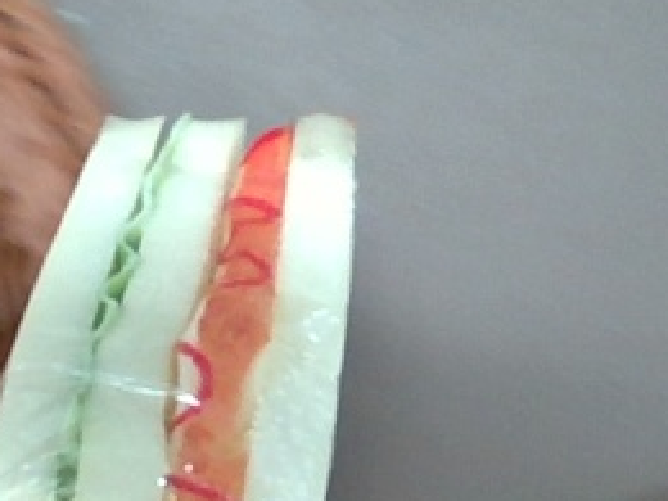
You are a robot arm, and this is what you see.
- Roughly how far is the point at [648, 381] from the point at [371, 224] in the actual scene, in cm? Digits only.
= 9.5
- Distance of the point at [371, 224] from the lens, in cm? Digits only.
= 29.2
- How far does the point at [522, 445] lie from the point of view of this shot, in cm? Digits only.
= 30.2
